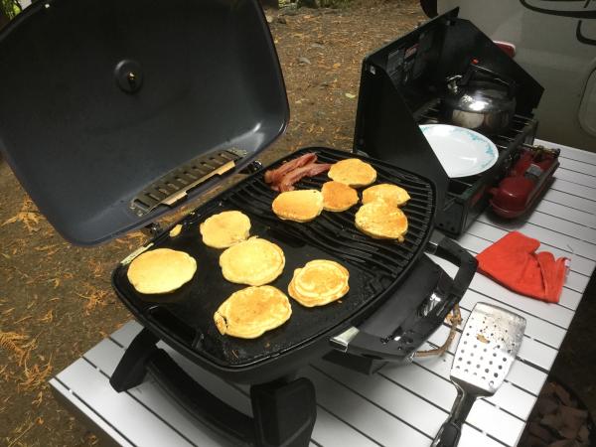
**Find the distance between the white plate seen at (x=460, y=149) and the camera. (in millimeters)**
1739 millimeters

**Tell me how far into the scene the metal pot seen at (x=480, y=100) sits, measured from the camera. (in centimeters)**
178.6 centimeters

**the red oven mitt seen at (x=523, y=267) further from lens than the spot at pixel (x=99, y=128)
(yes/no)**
Yes

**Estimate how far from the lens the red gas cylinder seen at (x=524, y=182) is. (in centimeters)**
167.4 centimeters

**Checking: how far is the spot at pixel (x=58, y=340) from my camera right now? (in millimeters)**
2100 millimeters

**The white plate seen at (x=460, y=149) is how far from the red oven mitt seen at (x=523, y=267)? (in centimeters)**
36.6 centimeters

